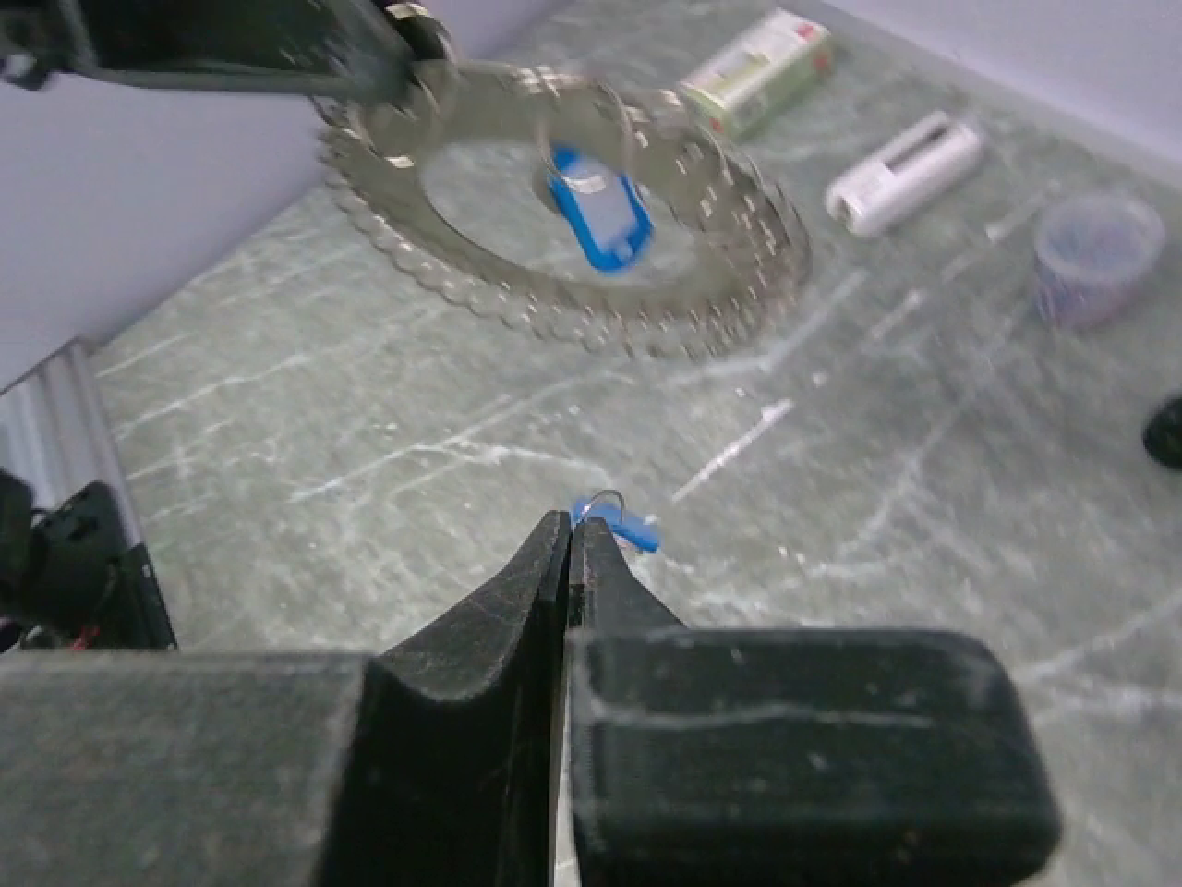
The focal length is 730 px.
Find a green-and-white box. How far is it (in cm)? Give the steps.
Position in the image: (782, 54)
Edges: (737, 40), (786, 102)
Apparent size = √((786 - 737)² + (102 - 40)²) = 79 px
Physical size ≈ 6.4 cm
Distance = focal length · physical size / apparent size = 730 · 6.4 / 79 = 59.1 cm
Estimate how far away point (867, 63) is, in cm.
58.2
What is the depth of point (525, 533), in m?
0.473
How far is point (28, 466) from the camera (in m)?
0.641
